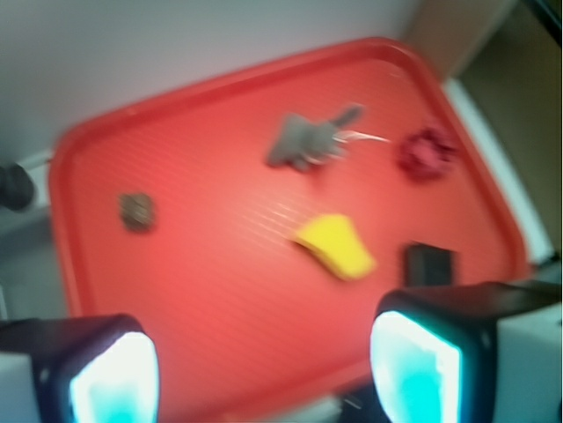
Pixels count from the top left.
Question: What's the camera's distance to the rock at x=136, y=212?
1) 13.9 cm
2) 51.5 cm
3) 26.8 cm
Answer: 3)

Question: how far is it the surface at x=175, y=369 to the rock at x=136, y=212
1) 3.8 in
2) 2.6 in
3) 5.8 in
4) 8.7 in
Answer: 3)

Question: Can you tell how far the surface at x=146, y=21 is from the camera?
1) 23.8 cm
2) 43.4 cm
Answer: 1)

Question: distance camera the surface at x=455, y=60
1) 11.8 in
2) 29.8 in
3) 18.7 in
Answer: 1)

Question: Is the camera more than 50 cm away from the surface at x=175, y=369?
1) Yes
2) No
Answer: 2)

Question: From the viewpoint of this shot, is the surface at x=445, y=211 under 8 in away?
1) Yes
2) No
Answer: 2)

